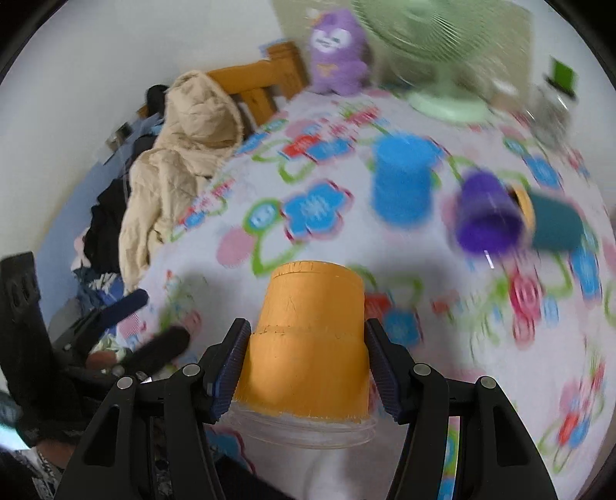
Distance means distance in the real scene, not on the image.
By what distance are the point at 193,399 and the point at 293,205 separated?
253 mm

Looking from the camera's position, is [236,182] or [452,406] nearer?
[452,406]

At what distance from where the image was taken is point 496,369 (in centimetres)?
13.8

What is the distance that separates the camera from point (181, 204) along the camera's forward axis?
438mm

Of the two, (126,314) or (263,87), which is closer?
(126,314)

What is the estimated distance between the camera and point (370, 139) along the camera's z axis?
12.44 inches

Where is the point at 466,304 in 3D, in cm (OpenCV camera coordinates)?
(14.3, 3.7, 17.4)

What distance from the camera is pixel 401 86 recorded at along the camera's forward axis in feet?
1.31

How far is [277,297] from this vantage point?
11.0cm

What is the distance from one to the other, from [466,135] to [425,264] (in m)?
0.26

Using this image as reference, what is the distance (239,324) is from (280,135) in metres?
0.39

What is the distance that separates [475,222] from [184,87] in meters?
0.80

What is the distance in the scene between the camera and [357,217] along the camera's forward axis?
25.2 centimetres

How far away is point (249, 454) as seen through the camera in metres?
0.16

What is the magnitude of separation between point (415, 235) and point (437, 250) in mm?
27

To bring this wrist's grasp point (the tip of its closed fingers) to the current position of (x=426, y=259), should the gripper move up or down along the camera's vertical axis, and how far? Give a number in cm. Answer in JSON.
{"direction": "up", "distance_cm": 4.1}

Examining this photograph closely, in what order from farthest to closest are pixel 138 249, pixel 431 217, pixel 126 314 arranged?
pixel 138 249, pixel 431 217, pixel 126 314

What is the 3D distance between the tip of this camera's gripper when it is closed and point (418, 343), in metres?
0.11

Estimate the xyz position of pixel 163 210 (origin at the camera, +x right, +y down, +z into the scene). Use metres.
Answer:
(-0.300, -0.111, 0.425)

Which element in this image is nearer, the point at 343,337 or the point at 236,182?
the point at 343,337

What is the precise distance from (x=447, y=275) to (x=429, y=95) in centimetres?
36.3

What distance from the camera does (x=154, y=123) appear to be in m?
0.72

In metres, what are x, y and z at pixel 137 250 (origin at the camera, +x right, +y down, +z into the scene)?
(-0.385, -0.028, 0.444)

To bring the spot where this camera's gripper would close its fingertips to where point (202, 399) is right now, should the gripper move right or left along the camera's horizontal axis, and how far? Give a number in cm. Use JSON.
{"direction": "left", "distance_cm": 3.6}

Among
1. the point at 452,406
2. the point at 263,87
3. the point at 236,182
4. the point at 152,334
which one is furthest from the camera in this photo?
the point at 263,87

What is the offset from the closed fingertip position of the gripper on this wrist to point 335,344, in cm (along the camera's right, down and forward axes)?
(1.1, -0.4, -3.9)

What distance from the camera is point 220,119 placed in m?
0.58
